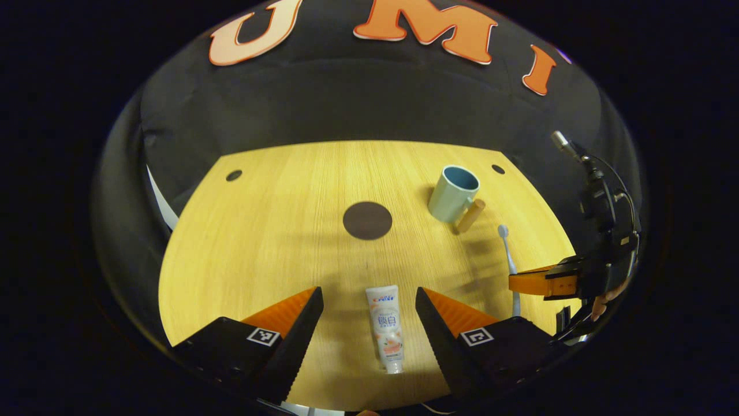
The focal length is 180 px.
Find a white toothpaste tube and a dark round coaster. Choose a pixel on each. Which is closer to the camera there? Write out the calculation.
White toothpaste tube: pixel (381, 295), depth ≈ 22.2 cm
Dark round coaster: pixel (368, 218), depth ≈ 33.7 cm
Compare the depths: 22.2 < 33.7
Closer to the camera: white toothpaste tube
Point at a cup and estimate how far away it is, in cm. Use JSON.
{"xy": [452, 192], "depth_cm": 28.6}
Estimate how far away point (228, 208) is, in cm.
32.8
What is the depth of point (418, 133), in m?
0.514
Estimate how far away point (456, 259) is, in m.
0.284
